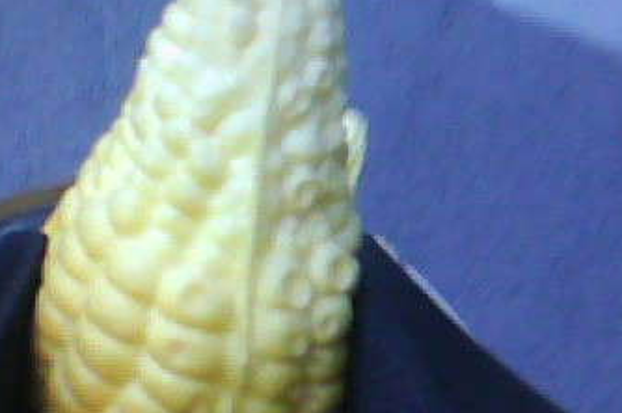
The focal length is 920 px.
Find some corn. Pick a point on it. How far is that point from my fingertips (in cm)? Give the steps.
Where the fingertips would meet: pixel (191, 304), depth ≈ 12.0 cm
Corn: pixel (194, 313), depth ≈ 8.9 cm
Ahead = object depth - fingertip depth = 8.9 - 12.0 = -3.1 cm
Right of the fingertips ≈ 0.0 cm
Down from the fingertips ≈ -0.7 cm
Straight-line distance = √(ahead² + right² + down²) = √((-3.1)² + 0.0² + (-0.7)²) = 3.2 cm
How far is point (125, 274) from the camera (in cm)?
9.2
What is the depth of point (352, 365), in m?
0.098
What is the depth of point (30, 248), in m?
0.109
